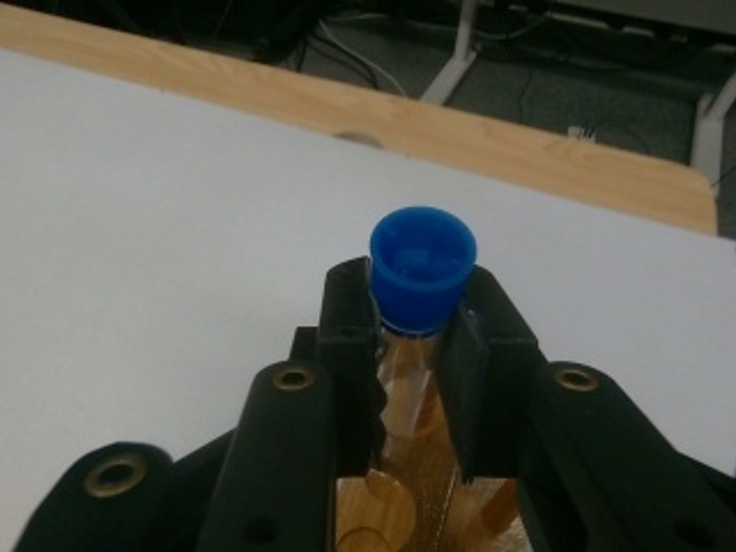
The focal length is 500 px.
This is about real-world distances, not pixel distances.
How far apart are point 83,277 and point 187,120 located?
147 mm

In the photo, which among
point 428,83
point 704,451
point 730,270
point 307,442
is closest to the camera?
point 307,442

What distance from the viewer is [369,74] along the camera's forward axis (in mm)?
1607

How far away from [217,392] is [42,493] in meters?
0.076

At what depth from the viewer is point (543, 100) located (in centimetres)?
152.0

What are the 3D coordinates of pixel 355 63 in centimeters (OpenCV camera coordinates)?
(-4.3, -70.6, 165.3)

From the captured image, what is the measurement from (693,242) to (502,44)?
5.449 feet

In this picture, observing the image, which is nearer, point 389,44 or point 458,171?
point 458,171

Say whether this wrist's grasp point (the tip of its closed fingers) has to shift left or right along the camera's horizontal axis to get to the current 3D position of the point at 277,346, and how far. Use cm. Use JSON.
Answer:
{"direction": "left", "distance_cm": 4.9}

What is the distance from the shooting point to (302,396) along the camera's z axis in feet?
0.219

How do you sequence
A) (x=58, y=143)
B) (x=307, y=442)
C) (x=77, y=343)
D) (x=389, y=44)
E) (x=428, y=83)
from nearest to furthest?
(x=307, y=442)
(x=77, y=343)
(x=58, y=143)
(x=428, y=83)
(x=389, y=44)

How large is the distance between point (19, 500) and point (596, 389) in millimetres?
220

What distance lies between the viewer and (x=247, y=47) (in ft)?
5.072

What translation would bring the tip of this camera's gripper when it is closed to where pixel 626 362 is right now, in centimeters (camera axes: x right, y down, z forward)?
(11.6, 3.4, 12.5)

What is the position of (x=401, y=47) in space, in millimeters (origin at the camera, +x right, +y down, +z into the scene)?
(114, -789, 1720)

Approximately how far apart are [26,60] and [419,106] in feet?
1.076

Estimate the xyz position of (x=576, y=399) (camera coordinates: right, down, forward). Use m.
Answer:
(0.027, 0.016, 0.067)

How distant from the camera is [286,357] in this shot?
234 mm

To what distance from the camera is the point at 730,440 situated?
215mm

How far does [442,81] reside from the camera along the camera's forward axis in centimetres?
152.7

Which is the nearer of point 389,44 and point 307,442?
point 307,442

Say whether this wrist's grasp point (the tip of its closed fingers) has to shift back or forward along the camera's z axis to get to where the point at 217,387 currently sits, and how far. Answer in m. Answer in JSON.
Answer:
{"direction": "forward", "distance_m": 0.111}

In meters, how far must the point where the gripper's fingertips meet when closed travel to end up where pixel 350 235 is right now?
0.176

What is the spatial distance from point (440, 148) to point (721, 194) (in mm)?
1226

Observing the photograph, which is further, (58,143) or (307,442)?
(58,143)

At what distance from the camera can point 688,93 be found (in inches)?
61.54

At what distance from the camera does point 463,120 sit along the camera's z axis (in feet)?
1.301
